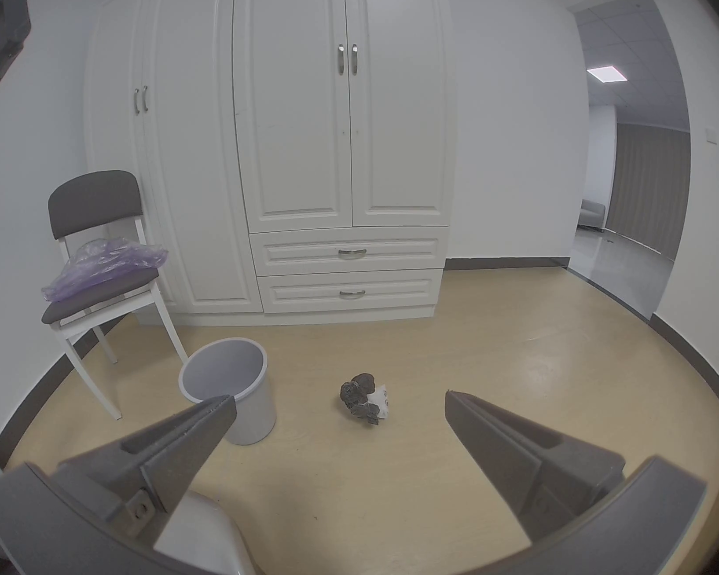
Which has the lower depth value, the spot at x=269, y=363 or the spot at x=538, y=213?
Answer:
I'd say the spot at x=269, y=363.
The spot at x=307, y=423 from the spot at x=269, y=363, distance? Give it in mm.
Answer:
Looks like 303 millimeters.
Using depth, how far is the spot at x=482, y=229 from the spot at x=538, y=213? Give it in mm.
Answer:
Estimated: 557 millimeters.
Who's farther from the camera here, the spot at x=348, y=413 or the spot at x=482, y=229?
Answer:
The spot at x=482, y=229 is farther.
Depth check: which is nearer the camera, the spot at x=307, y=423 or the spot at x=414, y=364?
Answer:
I'd say the spot at x=307, y=423.
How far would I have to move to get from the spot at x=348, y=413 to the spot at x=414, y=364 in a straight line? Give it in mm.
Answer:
My estimate is 318 millimeters.
